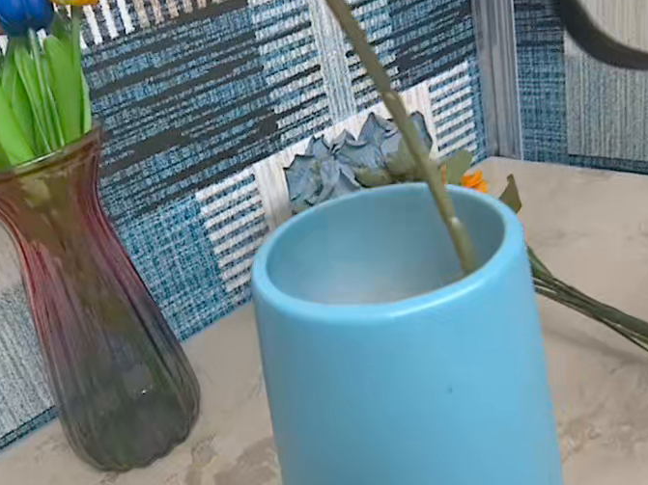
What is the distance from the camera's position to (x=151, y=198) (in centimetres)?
60.6

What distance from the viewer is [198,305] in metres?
0.648

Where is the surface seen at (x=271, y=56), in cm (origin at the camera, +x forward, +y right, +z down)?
(67.0, -5.5, -16.8)

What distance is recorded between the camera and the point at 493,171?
79.9cm

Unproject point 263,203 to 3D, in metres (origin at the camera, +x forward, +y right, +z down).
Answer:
(0.686, -0.067, -0.034)

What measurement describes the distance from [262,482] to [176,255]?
27.6 centimetres

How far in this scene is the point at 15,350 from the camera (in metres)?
0.541

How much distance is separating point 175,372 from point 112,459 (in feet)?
0.236

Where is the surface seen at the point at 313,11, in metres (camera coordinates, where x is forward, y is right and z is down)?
(0.693, -0.014, -0.215)

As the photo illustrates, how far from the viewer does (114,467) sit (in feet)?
1.450

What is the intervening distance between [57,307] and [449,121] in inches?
22.32

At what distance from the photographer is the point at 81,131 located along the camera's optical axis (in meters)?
0.413

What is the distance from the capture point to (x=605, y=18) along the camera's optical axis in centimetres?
73.8

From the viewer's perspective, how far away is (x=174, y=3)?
59.9 cm

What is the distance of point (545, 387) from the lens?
0.167 metres

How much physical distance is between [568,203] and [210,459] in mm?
436

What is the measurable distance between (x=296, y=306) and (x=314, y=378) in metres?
0.017

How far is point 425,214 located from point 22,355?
0.463 m
